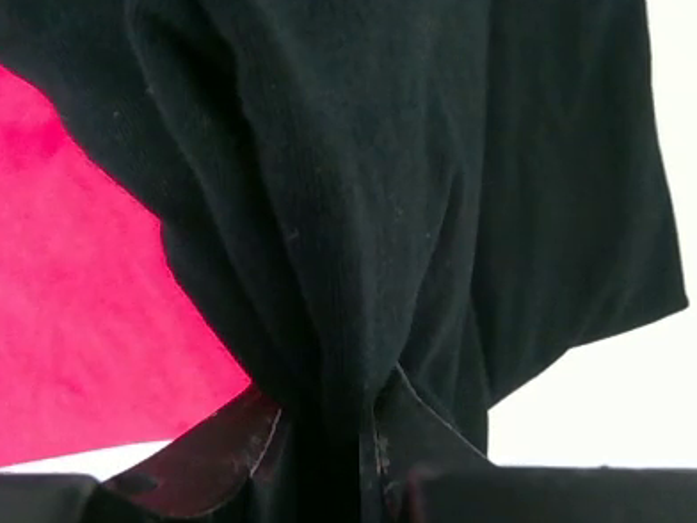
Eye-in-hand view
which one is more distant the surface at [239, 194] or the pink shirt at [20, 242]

the pink shirt at [20, 242]

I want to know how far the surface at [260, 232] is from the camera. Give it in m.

0.114 m

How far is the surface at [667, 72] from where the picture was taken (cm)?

28.4 cm

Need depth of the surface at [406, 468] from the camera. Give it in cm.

7.8 cm

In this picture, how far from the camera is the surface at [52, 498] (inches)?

1.5 in

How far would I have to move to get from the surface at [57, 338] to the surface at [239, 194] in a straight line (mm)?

248 mm

